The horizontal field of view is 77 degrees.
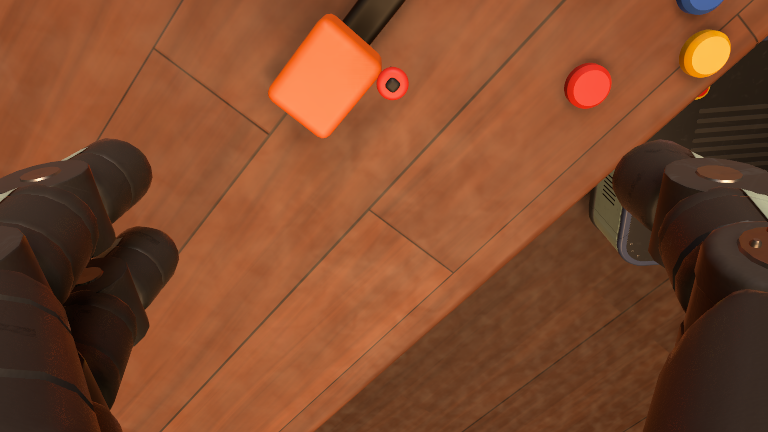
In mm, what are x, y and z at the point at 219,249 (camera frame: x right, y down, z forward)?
(-187, 38, 553)

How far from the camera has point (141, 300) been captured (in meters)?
0.14

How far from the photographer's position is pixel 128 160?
0.460ft

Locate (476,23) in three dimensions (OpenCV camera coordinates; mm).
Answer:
(85, -176, 444)

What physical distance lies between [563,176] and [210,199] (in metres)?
0.38

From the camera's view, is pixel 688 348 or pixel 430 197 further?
pixel 430 197

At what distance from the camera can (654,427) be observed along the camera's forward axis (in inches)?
2.61

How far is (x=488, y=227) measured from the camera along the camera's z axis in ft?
1.78

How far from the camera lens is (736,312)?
7.5 centimetres

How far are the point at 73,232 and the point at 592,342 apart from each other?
180.2cm

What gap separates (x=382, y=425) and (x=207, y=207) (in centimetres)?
156.3

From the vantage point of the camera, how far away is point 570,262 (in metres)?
1.52

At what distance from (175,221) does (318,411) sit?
33.1 centimetres

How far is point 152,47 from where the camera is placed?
1.480ft

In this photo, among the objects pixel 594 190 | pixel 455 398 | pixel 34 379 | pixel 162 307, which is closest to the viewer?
pixel 34 379

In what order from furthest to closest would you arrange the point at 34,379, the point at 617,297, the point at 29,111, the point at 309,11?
1. the point at 617,297
2. the point at 29,111
3. the point at 309,11
4. the point at 34,379

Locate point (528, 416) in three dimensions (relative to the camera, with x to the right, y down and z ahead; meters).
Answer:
(0.547, 0.759, 1.836)

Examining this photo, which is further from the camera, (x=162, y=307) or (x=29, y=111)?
(x=162, y=307)

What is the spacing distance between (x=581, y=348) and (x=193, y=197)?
1.54 m

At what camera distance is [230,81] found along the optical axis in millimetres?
466

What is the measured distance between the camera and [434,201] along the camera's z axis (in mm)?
527

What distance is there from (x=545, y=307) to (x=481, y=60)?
130.1 cm
